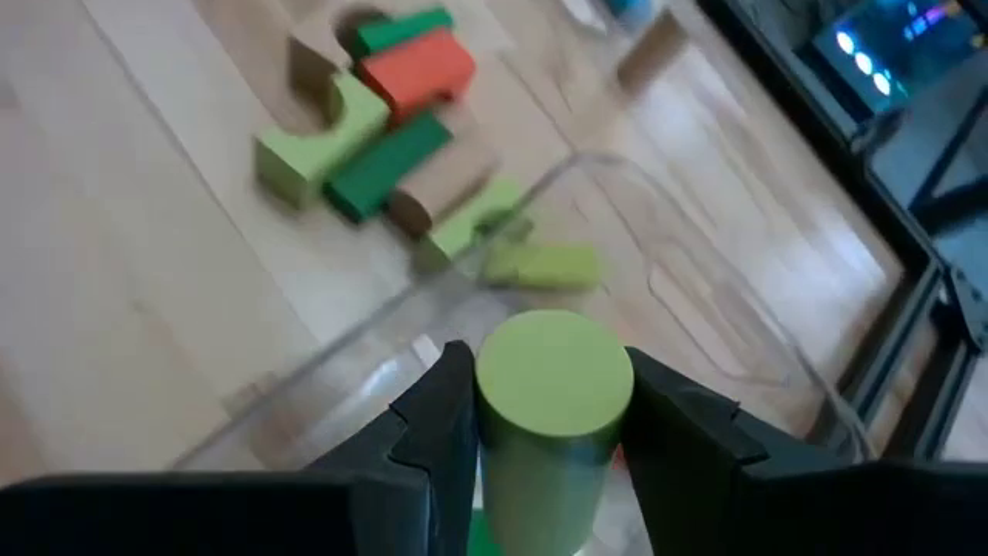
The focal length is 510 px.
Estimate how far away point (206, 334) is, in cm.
20.8
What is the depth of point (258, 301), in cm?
22.1
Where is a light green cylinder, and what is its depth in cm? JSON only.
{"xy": [553, 363], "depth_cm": 9.4}
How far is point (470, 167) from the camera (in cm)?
25.7
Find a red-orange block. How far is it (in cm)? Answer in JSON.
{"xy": [420, 74], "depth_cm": 26.4}
